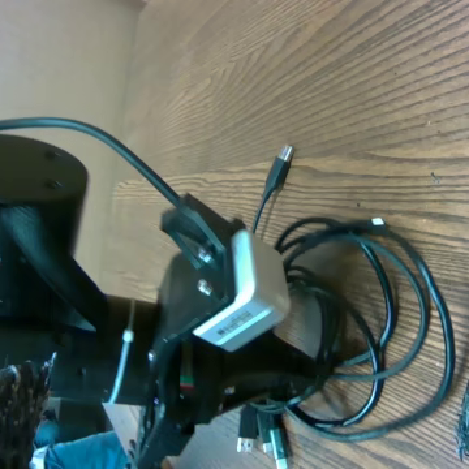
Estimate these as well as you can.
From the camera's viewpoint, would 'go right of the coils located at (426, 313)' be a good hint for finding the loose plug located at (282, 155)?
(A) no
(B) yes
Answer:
A
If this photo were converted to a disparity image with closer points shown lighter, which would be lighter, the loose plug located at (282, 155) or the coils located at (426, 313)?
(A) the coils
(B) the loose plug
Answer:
A
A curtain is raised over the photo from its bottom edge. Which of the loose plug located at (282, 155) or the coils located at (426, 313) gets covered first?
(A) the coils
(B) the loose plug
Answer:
A
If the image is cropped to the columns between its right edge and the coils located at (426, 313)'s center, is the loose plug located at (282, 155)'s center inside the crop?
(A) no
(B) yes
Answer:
A
